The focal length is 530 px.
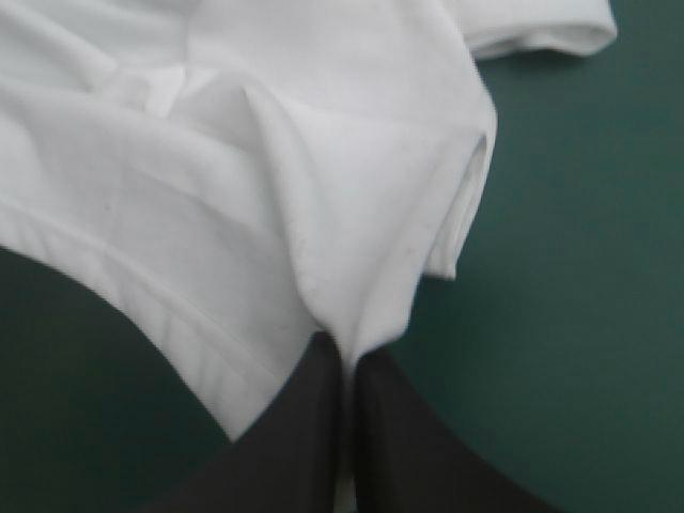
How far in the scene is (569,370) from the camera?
0.686 feet

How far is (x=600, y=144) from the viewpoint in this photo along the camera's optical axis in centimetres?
20.7

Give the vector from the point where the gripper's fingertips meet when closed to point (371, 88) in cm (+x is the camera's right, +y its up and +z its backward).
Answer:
(1.0, 8.7, -8.1)

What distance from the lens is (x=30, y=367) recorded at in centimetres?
23.7

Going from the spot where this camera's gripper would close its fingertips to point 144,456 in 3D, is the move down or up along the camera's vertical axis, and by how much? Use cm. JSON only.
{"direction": "down", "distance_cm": 6.4}

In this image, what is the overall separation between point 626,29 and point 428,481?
0.664ft

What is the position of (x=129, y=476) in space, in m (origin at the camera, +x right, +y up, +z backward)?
(-0.091, -0.105, -0.229)

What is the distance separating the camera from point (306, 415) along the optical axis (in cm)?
8.3

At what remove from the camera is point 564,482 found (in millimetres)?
210

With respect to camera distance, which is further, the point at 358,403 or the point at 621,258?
the point at 621,258

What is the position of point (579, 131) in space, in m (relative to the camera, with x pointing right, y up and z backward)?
(0.093, 0.039, -0.208)

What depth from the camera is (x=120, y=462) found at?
230mm

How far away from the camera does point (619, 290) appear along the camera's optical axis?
20.6cm

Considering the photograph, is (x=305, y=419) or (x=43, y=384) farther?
(x=43, y=384)

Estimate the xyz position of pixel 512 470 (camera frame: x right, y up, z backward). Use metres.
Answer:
(0.069, -0.096, -0.213)

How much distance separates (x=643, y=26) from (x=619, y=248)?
0.282 feet

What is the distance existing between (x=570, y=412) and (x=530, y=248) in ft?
0.216

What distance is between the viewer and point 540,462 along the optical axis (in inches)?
8.32

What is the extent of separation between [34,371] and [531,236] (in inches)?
8.72

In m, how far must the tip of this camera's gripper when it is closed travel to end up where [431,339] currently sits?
0.101

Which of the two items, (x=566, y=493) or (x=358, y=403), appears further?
(x=566, y=493)

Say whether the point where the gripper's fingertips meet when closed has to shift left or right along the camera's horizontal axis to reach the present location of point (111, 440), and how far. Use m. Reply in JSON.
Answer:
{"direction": "left", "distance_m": 0.100}

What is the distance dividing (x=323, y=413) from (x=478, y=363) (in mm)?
143

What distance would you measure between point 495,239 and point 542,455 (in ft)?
0.287

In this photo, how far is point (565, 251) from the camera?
0.685 feet
